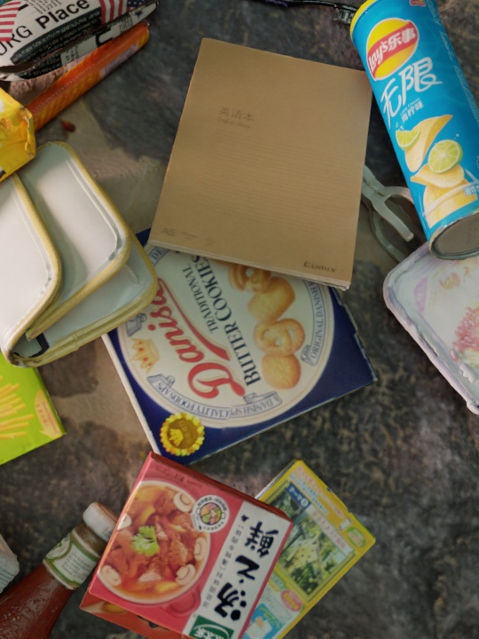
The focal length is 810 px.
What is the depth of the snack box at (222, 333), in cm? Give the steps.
Opposite edges: (123, 385), (334, 289)
Real size ≈ 18.2 cm
Size in the image = sqrt((334 - 123)^2 + (385 - 289)^2) = 232 px
Distance from the camera = focal length * real size / size in the image = 810 * 18.2 / 232 = 63.5 cm
